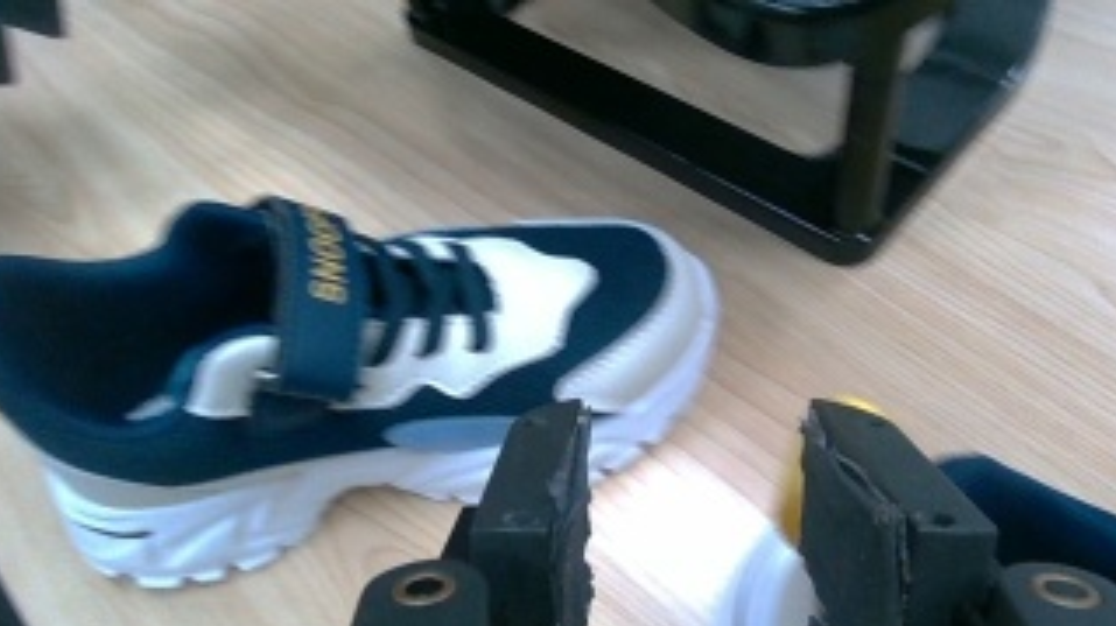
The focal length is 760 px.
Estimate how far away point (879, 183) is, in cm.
25.3
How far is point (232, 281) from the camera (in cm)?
23.2
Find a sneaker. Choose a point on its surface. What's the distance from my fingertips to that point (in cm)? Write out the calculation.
Where the fingertips would meet: at (692, 463), depth ≈ 11.2 cm
Sneaker: at (281, 361), depth ≈ 18.1 cm
Ahead = object depth − fingertip depth = 18.1 − 11.2 = 6.9 cm
Right of the fingertips ≈ -9.3 cm
Down from the fingertips ≈ -2.0 cm
Total distance = √(ahead² + right² + down²) = √(6.9² + (-9.3)² + (-2.0)²) = 11.8 cm
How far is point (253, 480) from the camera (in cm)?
22.7
